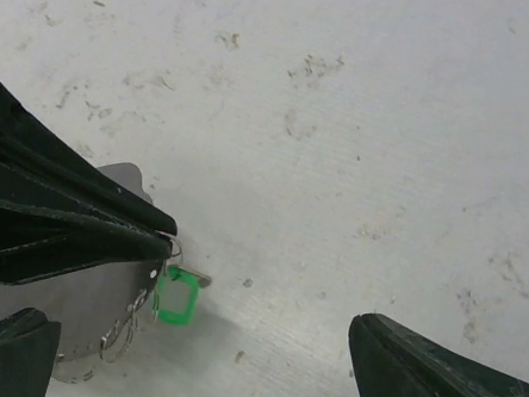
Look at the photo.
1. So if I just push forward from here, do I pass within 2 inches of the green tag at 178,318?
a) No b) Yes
a
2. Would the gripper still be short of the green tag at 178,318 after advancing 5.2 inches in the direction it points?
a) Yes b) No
b
